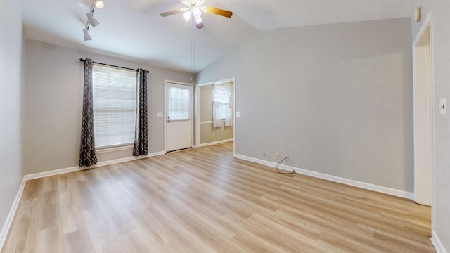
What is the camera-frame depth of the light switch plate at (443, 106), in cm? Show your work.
Edge pixels: (442, 98), (442, 114)
Real size across the view ≈ 12.9 cm
Size in the image = 114 − 98 = 16 px
Focal length ≈ 180 px
Distance from the camera = focal length × real size / size in the image = 180 × 12.9 / 16 = 145.1 cm
